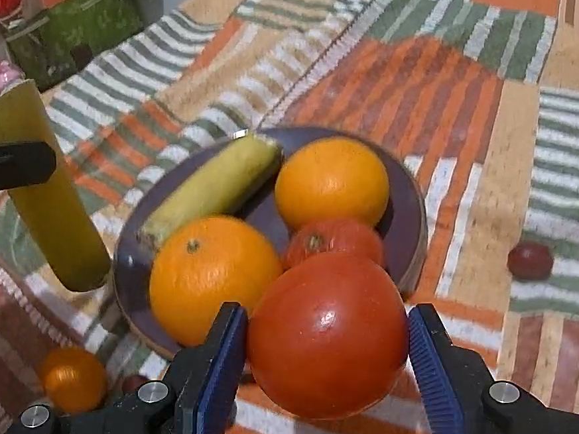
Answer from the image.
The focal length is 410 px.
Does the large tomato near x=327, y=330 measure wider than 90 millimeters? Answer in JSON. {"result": false}
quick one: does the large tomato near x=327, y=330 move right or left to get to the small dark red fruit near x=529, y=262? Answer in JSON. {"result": "right"}
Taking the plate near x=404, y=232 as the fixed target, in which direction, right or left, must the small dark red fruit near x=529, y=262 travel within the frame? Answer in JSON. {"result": "left"}
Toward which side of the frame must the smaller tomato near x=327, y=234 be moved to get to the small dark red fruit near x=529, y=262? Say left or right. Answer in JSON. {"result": "right"}
